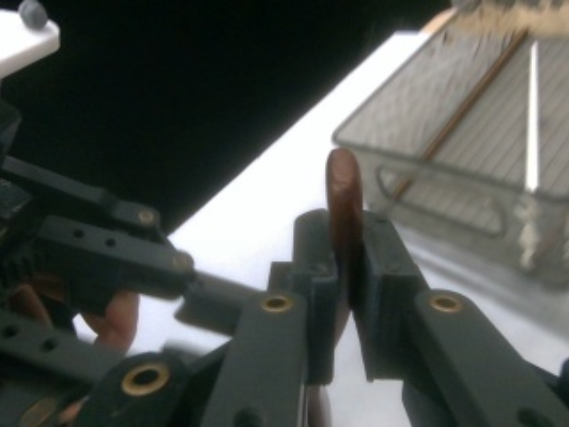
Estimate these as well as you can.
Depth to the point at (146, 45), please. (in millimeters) Around 898mm
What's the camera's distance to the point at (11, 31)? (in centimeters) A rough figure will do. Around 9cm
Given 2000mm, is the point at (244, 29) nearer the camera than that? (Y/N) Y
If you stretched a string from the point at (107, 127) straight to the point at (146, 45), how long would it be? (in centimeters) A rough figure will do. Around 21cm
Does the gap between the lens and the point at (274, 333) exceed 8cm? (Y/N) N
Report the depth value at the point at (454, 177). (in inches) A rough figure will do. Around 8in
